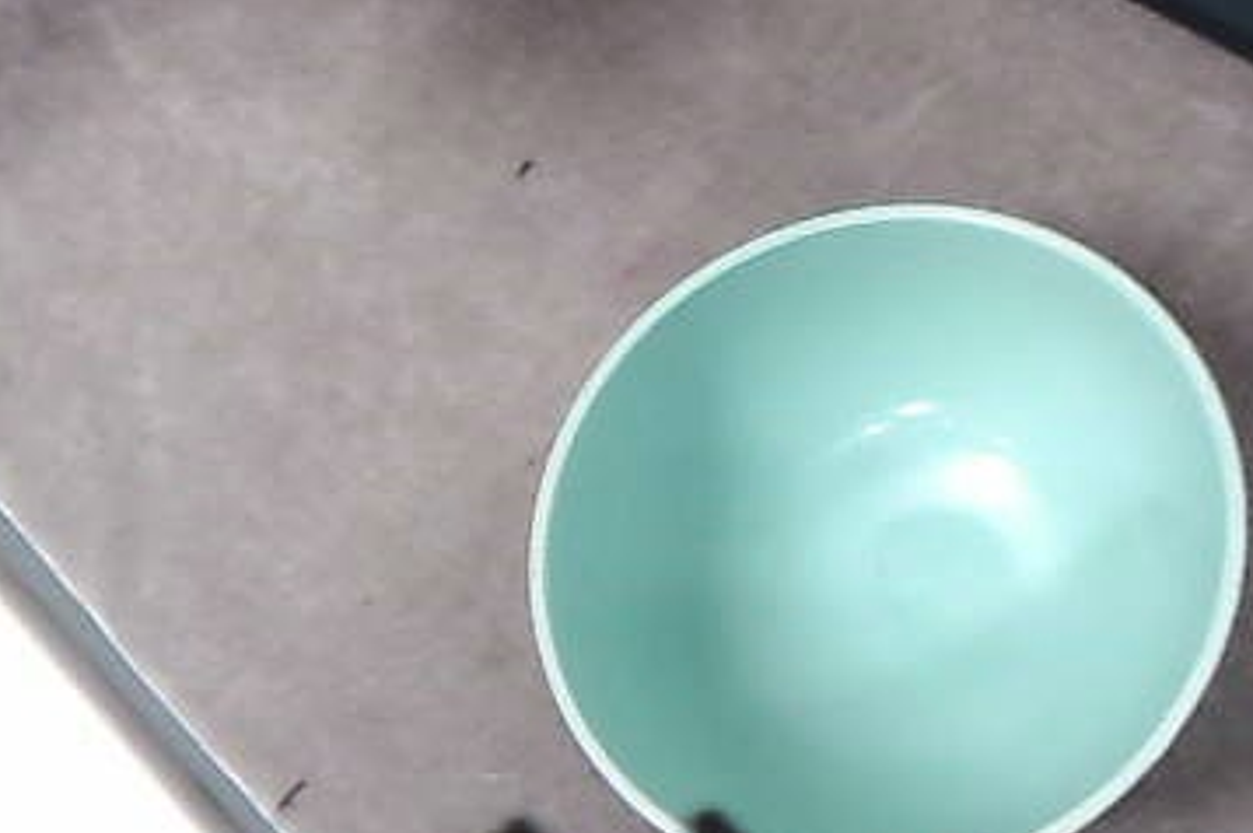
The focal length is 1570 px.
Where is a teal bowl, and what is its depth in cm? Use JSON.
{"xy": [887, 561], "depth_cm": 31.5}
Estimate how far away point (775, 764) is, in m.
0.290
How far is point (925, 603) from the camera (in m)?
0.309
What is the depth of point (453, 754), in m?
0.339
